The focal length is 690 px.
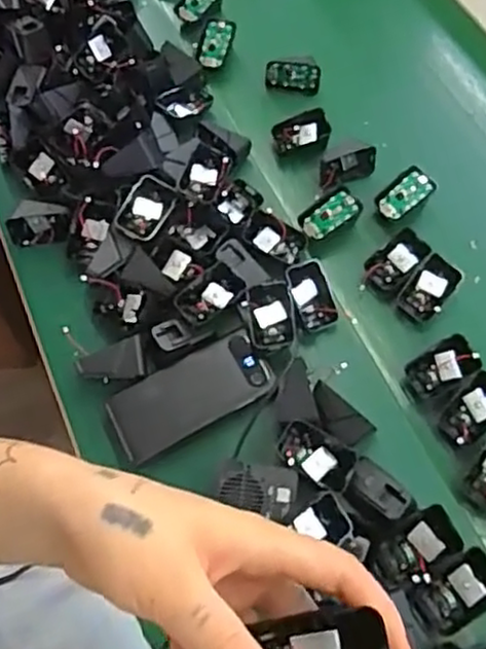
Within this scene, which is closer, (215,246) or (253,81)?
(215,246)

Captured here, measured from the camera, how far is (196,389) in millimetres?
679

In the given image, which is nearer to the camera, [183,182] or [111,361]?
[111,361]

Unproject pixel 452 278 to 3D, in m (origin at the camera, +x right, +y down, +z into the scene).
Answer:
(0.226, -0.050, 0.729)

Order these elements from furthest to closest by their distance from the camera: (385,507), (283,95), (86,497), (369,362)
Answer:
(283,95) → (369,362) → (385,507) → (86,497)

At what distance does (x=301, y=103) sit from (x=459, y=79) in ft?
0.740

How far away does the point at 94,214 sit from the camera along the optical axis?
2.442ft

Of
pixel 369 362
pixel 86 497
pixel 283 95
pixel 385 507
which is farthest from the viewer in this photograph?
pixel 283 95

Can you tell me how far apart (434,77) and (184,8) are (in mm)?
353

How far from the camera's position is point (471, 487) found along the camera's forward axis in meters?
0.663

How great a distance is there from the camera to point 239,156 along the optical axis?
78.3 centimetres

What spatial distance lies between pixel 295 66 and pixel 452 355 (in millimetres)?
418

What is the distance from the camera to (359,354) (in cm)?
71.8

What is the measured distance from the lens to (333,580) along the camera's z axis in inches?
11.84

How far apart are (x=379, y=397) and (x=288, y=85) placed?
16.69 inches

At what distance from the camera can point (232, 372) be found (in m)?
0.683

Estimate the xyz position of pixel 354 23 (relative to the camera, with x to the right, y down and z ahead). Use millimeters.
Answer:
(161, -433, 937)

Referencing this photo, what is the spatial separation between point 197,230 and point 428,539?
378mm

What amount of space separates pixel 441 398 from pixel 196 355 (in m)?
0.246

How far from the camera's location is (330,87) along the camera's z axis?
0.866 m

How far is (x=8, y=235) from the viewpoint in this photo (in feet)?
2.465

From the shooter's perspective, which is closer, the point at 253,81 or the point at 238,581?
the point at 238,581

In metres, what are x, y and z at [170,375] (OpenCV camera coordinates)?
(-0.070, 0.048, 0.682)
